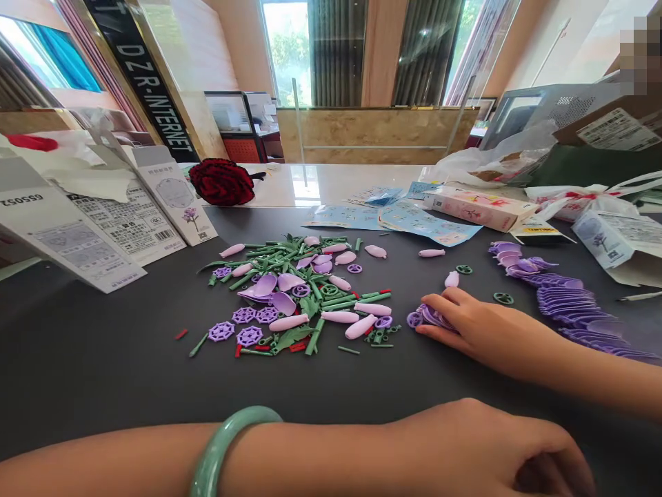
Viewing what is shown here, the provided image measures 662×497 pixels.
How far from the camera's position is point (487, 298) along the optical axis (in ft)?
0.958

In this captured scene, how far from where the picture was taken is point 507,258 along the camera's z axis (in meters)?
0.353

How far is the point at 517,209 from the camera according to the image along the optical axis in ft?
1.377

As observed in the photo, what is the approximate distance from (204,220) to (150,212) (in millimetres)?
81

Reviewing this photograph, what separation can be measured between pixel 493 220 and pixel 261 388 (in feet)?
1.753

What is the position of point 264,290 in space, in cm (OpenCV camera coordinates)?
(-9.1, 7.6, 30.1)

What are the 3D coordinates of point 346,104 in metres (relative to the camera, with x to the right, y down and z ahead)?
(0.154, -1.826, 2.071)

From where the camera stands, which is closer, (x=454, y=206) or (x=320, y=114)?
(x=454, y=206)

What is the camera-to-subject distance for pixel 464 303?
22.2cm

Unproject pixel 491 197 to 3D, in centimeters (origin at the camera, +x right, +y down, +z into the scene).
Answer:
(36.2, -15.3, 48.0)

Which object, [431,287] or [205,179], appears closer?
[431,287]

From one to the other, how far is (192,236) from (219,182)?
0.213 metres

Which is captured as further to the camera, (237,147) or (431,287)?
(237,147)

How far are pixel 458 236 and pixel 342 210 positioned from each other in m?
0.276

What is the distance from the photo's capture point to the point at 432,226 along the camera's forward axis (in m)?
0.466

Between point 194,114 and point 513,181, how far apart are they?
9.250 feet

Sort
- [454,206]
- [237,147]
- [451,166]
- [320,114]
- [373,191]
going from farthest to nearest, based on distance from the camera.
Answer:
1. [237,147]
2. [320,114]
3. [451,166]
4. [373,191]
5. [454,206]

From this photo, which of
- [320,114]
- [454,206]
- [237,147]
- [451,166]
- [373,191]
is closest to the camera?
[454,206]

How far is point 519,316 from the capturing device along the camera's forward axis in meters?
0.197

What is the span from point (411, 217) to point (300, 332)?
1.335 feet

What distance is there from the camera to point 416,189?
0.644 metres

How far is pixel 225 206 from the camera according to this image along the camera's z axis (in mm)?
592

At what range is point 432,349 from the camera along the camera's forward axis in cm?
23.0
